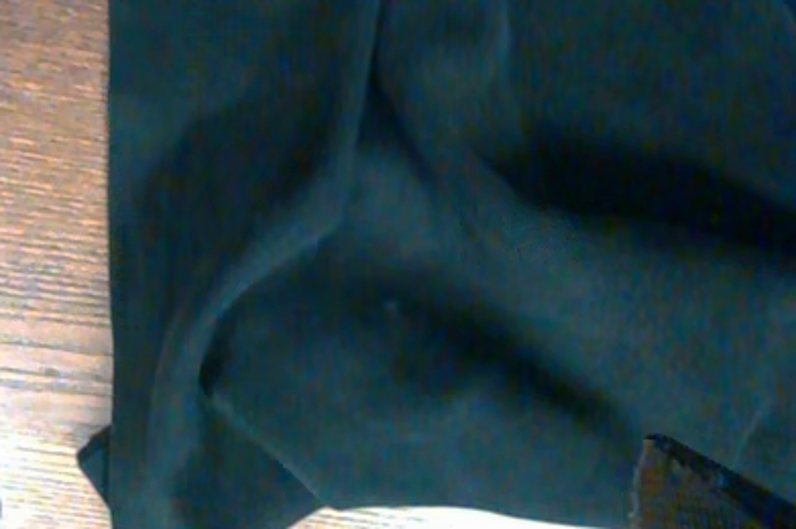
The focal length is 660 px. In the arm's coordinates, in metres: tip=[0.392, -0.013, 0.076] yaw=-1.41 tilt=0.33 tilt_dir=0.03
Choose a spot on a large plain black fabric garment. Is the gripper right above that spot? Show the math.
Large plain black fabric garment: pixel (542, 114)
Spot straight below the gripper: (302, 329)
Offset right in the image: about 0.063 m
Offset up in the image: about 0.058 m
Image right, in the arm's axes = (cos(yaw), sin(yaw)) = (cos(-1.41), sin(-1.41)) = (0.160, -0.987)
Image up, in the arm's axes = (-sin(yaw), cos(yaw)) = (0.987, 0.160)
Move = offset right * image right + offset up * image up = 0.063 * (0.160, -0.987) + 0.058 * (0.987, 0.160) = (0.067, -0.053) m
Target = tip + move = (0.392, -0.013) + (0.067, -0.053) = (0.459, -0.066) m
Length of the move = sqrt(0.067^2 + (-0.053)^2) = 0.085 m
Lined up (within 0.02 m)? 0.085 >= 0.02, so no
